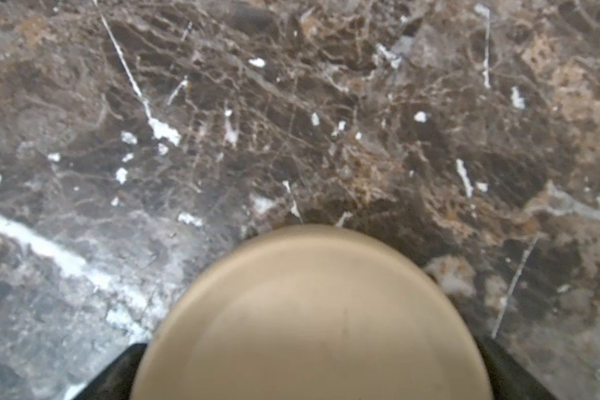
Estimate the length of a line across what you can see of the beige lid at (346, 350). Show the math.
Physical span ≈ 7.2 cm
Edge pixels: (147, 350), (478, 350)
Span in the image = 478 - 147 = 331 px
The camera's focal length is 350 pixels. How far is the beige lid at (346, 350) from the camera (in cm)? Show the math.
Depth = focal length * physical span / span in the image = 350 * 7.2 / 331 = 7.6 cm
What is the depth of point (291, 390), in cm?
7.5
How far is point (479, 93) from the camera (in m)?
0.105
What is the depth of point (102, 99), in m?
0.106
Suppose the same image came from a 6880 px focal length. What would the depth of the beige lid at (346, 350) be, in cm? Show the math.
Depth = focal length * physical span / span in the image = 6880 * 7.2 / 331 = 149.7 cm
